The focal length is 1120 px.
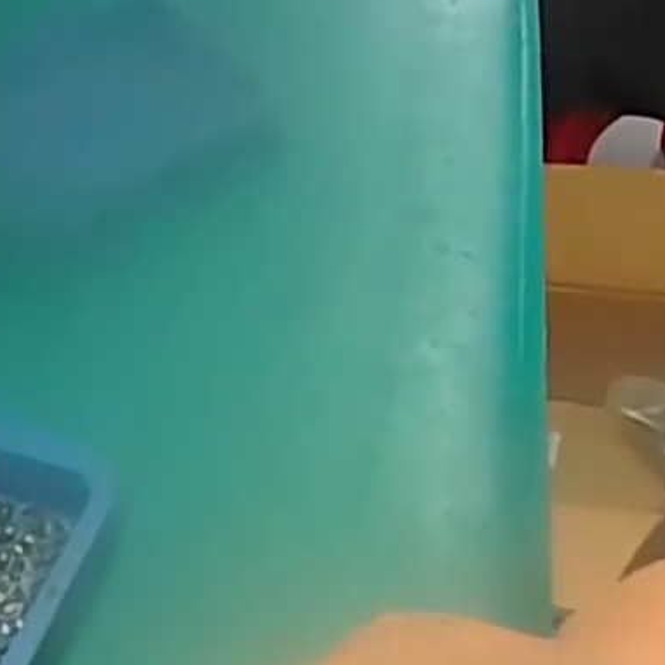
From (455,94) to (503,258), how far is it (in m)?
0.102

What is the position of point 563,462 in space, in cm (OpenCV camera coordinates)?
(25.0, 14.0, 123.6)

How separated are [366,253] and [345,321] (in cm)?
3.6

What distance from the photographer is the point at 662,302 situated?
45.68 inches

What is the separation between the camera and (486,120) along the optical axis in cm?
48.4

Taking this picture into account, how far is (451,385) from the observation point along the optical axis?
399mm

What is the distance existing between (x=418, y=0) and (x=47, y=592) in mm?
361

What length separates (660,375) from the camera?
1.211 metres

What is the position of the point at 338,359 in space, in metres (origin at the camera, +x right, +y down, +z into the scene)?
(0.002, 0.010, 0.422)

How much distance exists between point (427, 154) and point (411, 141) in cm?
1.2

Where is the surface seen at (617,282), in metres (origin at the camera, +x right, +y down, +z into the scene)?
(0.291, -0.052, 1.159)

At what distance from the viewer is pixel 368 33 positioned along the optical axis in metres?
0.542

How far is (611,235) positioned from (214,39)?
68.2cm

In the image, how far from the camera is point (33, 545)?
0.362 metres

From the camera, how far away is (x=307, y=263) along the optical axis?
0.460m

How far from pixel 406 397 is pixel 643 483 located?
88.0 centimetres

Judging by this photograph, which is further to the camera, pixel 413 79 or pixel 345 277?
pixel 413 79

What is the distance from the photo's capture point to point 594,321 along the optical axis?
118.7 centimetres

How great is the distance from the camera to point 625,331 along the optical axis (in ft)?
3.900

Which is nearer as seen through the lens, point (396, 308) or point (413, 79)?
point (396, 308)
